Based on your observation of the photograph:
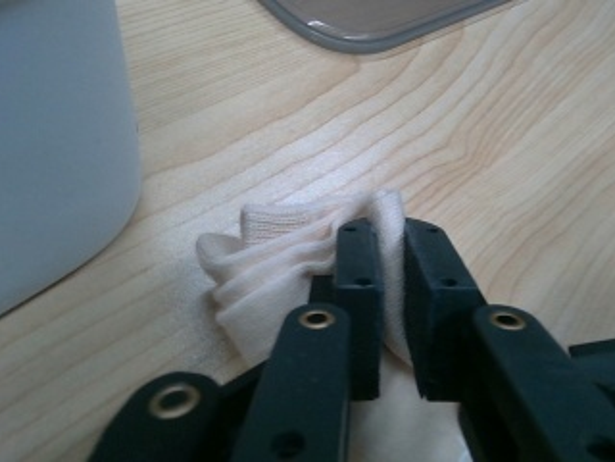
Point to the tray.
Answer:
[385, 16]

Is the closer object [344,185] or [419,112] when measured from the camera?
[344,185]

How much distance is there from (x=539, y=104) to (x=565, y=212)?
0.224 feet

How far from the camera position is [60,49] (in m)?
0.069

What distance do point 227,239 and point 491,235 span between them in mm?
97

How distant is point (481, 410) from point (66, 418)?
3.59 inches

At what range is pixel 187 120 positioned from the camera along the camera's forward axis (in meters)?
0.154

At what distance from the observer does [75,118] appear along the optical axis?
81 mm

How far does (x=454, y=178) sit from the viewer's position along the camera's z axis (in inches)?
6.40

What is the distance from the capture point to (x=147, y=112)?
0.153 metres

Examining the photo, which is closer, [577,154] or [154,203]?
[154,203]

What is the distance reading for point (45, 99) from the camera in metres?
0.072

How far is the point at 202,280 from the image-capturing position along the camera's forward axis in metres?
0.119

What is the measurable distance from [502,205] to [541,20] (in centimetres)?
16.9

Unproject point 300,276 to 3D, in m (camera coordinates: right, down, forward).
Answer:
(-0.001, 0.011, 0.100)

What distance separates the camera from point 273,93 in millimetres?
170

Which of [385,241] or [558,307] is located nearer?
[385,241]

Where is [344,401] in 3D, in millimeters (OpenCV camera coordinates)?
(5, 22, 54)
